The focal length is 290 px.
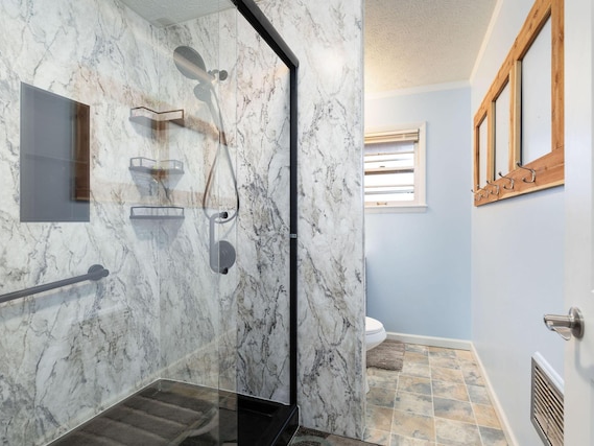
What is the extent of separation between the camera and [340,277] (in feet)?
5.31

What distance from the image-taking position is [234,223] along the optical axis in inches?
59.8

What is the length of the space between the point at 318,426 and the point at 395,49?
266 cm

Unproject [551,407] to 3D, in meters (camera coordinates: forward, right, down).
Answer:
(0.99, 0.89, 0.65)

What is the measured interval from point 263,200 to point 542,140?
1.39 m

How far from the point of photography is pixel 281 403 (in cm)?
170

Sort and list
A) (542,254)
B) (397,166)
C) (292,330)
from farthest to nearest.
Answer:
1. (397,166)
2. (292,330)
3. (542,254)

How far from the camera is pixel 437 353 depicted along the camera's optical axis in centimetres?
260

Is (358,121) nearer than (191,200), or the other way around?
(191,200)

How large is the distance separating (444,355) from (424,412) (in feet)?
3.04

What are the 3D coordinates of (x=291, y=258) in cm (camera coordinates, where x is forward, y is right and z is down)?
(171, -3, 21)

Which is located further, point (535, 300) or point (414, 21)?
point (414, 21)

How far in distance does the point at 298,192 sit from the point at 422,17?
4.86ft

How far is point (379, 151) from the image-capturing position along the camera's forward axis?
3.06m

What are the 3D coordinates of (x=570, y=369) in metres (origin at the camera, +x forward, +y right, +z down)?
(0.58, 0.57, 0.30)

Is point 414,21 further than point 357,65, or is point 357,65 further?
point 414,21

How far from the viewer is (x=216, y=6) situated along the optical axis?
1.22m

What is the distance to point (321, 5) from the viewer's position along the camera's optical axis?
1635 mm

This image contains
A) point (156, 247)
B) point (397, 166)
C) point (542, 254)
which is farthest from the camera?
point (397, 166)

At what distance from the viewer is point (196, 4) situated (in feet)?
4.01

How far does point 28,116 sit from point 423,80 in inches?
112

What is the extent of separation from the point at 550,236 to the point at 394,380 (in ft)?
5.24

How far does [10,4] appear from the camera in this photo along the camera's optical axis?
41.6 inches
